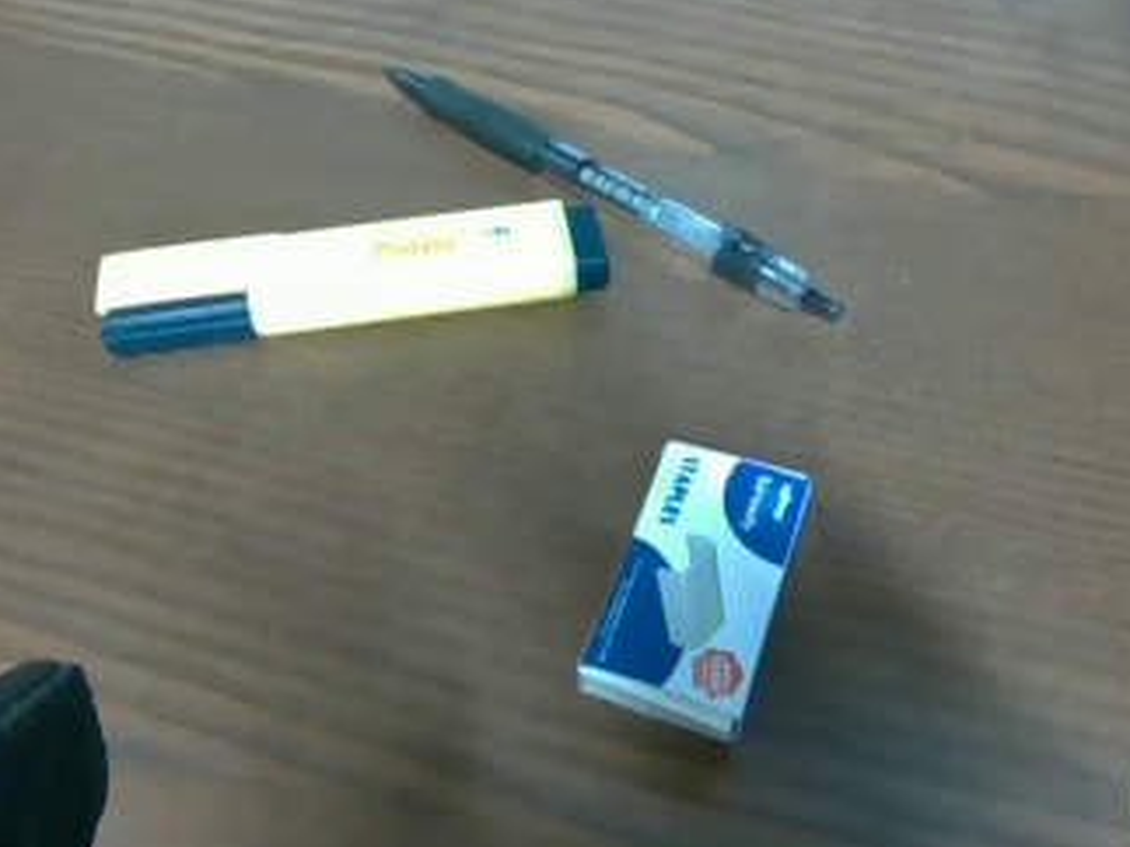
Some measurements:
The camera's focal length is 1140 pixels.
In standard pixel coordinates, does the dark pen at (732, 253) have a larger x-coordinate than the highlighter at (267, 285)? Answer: Yes
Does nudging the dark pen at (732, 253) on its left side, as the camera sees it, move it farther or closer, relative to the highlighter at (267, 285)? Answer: Farther
